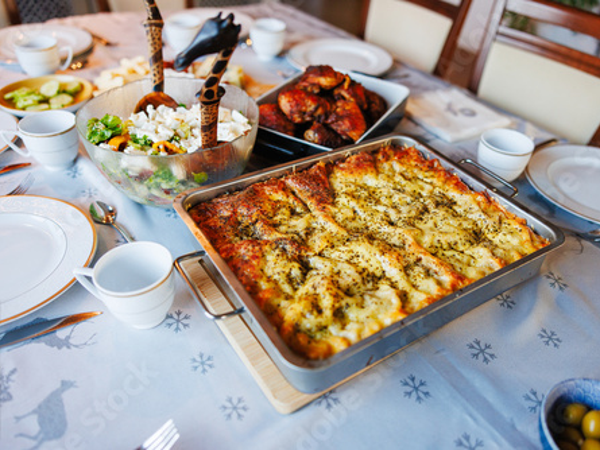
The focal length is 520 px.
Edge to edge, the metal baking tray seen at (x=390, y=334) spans 0.239 m.
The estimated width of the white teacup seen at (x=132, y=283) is 0.095 m.
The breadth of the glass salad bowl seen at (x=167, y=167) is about 0.237 m.
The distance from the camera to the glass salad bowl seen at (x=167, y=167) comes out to 0.694 m.
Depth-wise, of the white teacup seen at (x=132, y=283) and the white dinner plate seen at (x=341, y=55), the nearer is the white teacup.
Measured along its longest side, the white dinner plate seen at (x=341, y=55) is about 0.245 m.
